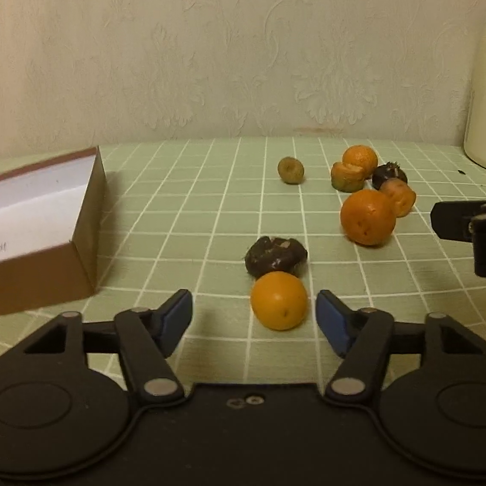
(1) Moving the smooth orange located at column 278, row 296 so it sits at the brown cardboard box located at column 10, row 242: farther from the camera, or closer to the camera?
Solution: Farther
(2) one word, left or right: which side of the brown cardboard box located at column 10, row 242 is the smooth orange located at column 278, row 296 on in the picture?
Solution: Right
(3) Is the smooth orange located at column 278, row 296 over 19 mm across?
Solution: Yes
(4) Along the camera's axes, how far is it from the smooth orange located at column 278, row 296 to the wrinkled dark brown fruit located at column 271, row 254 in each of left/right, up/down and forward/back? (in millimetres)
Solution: Left: 2 mm, up: 19 mm, forward: 35 mm
